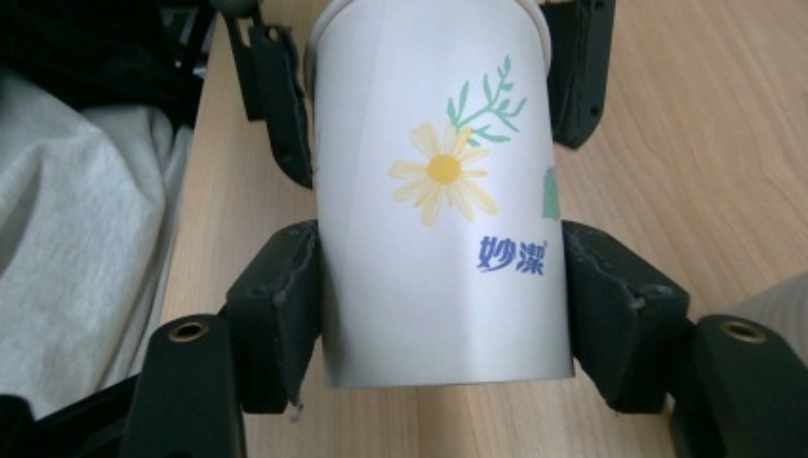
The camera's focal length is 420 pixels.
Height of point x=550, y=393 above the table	0.000 m.
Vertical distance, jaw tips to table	0.080 m.
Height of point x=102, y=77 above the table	0.018 m.
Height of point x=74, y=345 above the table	0.025 m.
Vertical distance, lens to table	0.182 m.
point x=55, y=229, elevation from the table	0.031 m.
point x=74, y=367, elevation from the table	0.023 m.
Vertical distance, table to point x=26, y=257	0.036 m.
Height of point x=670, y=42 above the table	0.000 m.
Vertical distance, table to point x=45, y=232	0.033 m.
